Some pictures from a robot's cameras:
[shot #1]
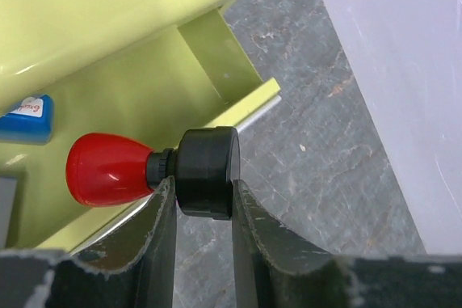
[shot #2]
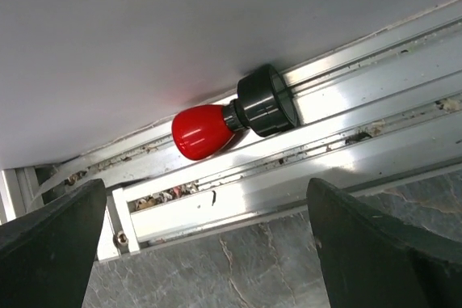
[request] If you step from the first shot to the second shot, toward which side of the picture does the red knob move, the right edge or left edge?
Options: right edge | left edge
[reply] right edge
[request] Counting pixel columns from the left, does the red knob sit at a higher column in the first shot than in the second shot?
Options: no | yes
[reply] no
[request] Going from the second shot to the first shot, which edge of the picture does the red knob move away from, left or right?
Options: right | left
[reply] right
